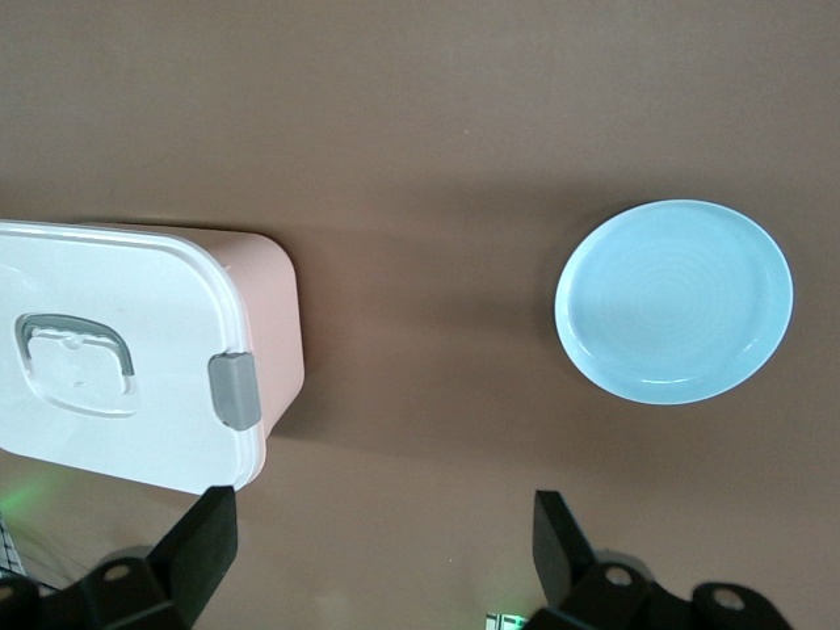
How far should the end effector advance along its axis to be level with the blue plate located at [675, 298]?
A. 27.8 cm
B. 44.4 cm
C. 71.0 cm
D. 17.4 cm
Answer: A
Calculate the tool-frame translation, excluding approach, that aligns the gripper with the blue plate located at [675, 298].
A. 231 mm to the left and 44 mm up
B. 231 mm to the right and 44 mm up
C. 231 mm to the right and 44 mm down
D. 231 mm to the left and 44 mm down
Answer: B
